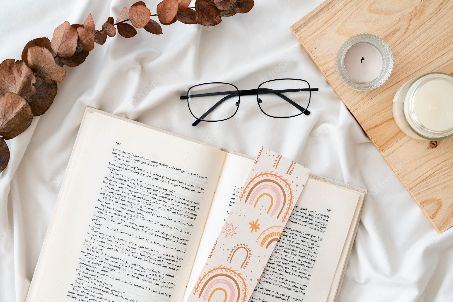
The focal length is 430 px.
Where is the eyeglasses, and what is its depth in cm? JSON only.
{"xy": [266, 99], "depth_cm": 44.4}
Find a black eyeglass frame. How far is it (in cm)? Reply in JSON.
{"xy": [248, 93], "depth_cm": 44.3}
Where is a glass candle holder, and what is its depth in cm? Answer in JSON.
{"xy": [364, 62], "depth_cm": 41.4}
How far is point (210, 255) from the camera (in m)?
0.412
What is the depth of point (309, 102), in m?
0.442
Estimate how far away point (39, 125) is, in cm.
42.9
